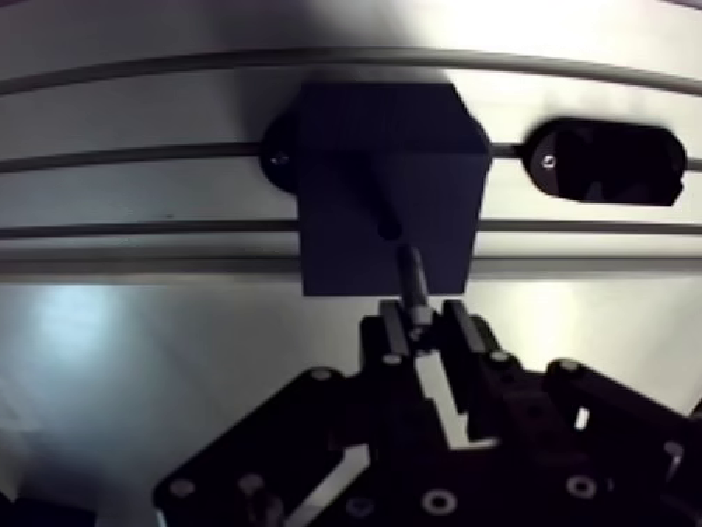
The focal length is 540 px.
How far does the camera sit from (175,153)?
0.902ft

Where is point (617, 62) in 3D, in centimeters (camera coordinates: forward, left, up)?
(23.8, -13.8, 10.3)

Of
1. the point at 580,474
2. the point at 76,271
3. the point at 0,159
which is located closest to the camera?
the point at 580,474

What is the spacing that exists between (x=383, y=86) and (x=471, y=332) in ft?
0.46

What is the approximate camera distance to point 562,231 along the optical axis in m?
0.31

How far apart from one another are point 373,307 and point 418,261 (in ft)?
0.47

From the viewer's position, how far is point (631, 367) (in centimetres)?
38.9

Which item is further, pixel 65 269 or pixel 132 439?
pixel 132 439

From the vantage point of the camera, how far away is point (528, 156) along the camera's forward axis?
0.27 m

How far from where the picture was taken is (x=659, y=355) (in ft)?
1.25

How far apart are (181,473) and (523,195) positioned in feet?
0.82

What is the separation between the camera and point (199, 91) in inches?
9.76

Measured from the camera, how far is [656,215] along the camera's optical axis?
11.94 inches

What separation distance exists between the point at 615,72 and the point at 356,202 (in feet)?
0.54

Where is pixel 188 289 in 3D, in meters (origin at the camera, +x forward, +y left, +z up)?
(0.323, 0.100, -0.016)

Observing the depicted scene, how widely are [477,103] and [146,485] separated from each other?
490mm

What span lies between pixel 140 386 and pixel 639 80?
1.316ft

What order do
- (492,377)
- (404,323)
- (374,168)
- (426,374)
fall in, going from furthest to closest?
(426,374), (374,168), (404,323), (492,377)

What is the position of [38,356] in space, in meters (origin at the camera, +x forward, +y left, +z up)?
(0.366, 0.244, -0.073)

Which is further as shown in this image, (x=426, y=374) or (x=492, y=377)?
(x=426, y=374)

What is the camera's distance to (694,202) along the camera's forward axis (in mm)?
297

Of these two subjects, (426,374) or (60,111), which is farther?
(426,374)

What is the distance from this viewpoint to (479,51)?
9.33 inches
